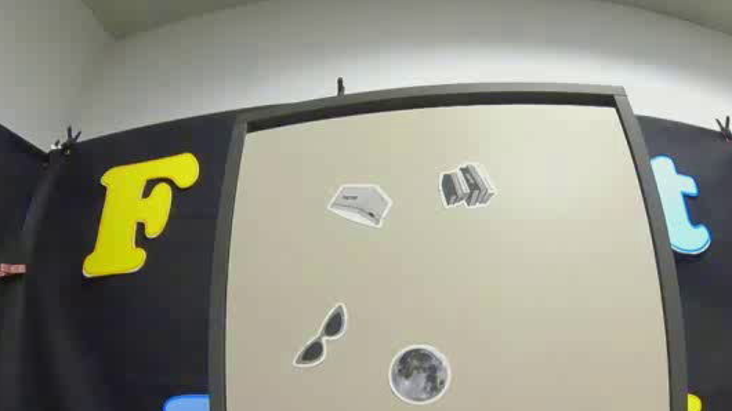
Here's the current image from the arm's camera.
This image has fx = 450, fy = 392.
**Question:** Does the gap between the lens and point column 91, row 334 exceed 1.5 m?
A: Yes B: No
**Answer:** B

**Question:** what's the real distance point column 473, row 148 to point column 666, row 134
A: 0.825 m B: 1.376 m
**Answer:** A

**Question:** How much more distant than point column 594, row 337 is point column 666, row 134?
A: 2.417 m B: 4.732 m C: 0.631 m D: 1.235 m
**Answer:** C

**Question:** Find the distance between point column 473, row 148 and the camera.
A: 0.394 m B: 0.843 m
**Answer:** A

